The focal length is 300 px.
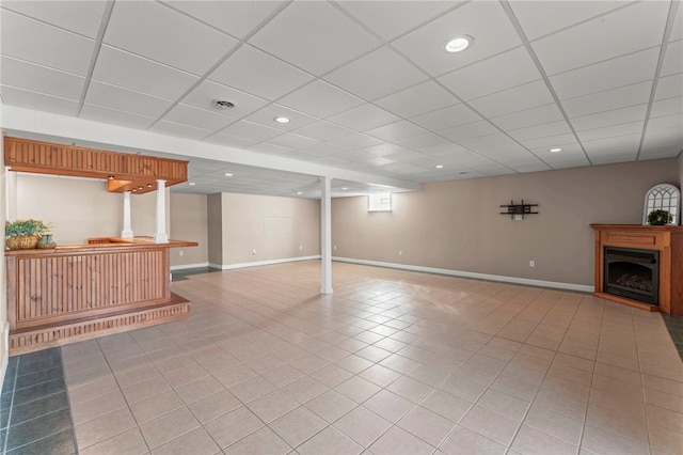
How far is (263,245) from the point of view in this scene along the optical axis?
10.5 metres

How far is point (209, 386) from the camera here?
267 centimetres

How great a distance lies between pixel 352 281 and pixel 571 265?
15.5 ft

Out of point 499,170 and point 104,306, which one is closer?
point 104,306

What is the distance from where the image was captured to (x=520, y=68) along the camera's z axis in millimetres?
2258

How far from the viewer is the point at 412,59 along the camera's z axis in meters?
2.12

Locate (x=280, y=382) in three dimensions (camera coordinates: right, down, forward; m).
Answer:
(-0.55, 1.40, 2.72)

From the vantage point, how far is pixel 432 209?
337 inches

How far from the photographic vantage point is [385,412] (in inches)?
89.9

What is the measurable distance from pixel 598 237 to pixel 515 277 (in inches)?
70.6

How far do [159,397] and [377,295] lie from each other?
164 inches

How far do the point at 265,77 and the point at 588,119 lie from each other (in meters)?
3.48

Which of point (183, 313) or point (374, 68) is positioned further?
point (183, 313)

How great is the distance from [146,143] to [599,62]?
175 inches

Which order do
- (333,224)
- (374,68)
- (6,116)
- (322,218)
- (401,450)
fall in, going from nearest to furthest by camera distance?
(401,450) → (374,68) → (6,116) → (322,218) → (333,224)

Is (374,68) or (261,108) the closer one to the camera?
(374,68)

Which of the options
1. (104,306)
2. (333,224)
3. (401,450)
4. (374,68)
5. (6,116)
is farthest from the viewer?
(333,224)

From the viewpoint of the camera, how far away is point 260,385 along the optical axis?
2.68 metres

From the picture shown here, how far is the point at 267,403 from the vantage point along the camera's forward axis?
7.91 ft

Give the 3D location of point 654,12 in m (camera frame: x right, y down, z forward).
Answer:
(1.71, -1.17, 1.65)

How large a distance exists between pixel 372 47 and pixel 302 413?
8.66ft

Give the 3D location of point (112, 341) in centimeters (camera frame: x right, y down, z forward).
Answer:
(-283, 140, 374)

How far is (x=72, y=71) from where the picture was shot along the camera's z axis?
223cm
